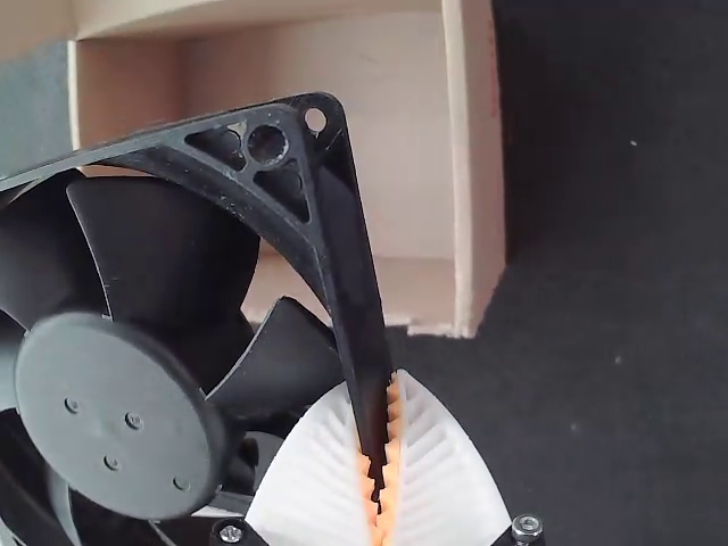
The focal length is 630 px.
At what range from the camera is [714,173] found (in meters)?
0.24

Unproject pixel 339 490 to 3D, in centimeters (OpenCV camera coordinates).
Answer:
(-0.6, 3.9, 11.4)

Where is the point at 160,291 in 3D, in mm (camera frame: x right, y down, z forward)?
(-47, 1, 131)

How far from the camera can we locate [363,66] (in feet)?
0.93

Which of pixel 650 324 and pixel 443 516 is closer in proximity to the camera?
pixel 443 516

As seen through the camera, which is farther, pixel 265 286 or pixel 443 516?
pixel 265 286

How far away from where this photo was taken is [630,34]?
0.790 ft

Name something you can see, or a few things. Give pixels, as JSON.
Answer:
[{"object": "square black fan", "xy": [125, 398]}]

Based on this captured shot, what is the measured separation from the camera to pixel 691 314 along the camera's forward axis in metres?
0.27

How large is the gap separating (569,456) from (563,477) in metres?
0.01

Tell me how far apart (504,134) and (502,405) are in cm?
13.6

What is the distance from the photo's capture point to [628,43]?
24.3 centimetres

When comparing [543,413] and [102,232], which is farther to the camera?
[543,413]

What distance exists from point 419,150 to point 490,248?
71 millimetres

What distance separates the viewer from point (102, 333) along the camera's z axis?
12.7 cm

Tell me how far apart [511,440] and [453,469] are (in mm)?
210

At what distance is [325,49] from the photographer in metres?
0.29

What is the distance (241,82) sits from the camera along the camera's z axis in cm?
30.7
